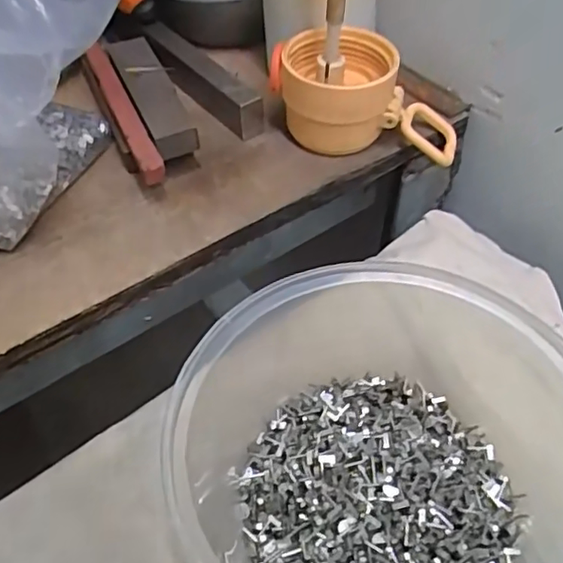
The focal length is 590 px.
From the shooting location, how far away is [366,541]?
216 millimetres

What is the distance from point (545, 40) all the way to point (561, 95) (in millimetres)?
45

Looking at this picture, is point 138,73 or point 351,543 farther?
point 138,73

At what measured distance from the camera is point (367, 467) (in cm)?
22.6

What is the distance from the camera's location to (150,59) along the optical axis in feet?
1.175

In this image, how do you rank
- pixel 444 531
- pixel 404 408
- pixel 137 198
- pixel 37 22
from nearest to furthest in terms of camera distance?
1. pixel 444 531
2. pixel 404 408
3. pixel 37 22
4. pixel 137 198

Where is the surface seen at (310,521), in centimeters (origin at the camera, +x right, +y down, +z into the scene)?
(1.1, 9.1, 22.5)

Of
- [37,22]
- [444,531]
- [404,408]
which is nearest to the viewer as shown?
[444,531]

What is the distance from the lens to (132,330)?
341mm

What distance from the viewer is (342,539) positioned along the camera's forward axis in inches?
8.60

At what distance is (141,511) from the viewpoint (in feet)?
0.793

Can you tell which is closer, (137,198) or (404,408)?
(404,408)

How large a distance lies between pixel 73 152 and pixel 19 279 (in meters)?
0.084

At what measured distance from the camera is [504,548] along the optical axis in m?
0.211

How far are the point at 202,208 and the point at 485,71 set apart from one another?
192mm

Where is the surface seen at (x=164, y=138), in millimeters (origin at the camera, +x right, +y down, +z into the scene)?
(-62, -76, 314)

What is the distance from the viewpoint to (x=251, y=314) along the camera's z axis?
22.3cm

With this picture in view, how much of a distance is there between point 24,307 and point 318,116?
7.13 inches

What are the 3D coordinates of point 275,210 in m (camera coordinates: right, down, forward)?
(-0.003, -0.039, 0.321)

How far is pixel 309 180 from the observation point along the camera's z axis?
332 mm

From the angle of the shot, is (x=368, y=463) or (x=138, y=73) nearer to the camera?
(x=368, y=463)

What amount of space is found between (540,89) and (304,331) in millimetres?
212

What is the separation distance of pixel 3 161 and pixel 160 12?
0.547ft
